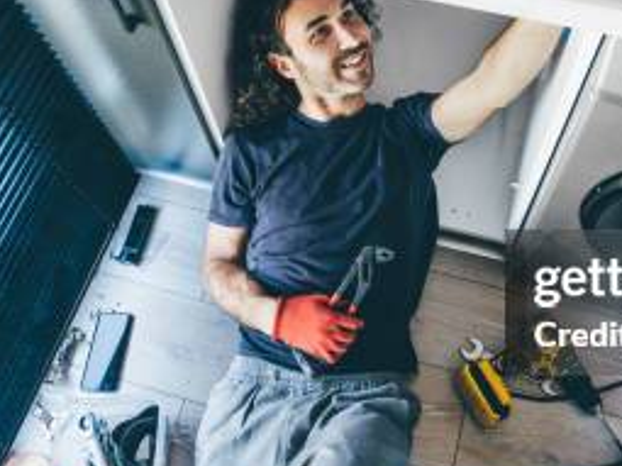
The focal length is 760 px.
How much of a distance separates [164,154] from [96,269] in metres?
0.32

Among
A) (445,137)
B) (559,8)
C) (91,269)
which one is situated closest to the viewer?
(559,8)

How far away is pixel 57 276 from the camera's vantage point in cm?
179

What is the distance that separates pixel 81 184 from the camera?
1786 millimetres

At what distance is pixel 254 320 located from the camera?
1403 mm

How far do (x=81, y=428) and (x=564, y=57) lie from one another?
1.25 m

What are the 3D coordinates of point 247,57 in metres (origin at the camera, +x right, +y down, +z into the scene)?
(-0.12, -0.33, 1.40)

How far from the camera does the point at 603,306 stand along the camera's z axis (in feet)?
5.45

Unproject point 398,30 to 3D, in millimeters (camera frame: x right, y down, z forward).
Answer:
(171, -392, 1418)

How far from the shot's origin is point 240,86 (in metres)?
1.44

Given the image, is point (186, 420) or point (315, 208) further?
point (186, 420)

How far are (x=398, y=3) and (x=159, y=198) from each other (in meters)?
0.89

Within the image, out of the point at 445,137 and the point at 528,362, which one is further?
the point at 528,362

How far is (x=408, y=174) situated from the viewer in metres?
1.35

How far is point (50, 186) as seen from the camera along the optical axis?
1.69 meters

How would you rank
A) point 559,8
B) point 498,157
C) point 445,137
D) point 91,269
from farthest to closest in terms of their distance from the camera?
point 91,269 → point 498,157 → point 445,137 → point 559,8

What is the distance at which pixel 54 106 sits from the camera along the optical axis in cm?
161

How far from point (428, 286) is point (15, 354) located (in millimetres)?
909

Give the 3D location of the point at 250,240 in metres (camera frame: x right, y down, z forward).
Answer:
(-0.11, 0.01, 1.45)

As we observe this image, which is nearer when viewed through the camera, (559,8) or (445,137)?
(559,8)

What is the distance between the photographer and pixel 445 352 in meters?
1.70

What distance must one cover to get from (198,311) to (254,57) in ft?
2.26

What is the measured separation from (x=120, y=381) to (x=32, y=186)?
47 cm
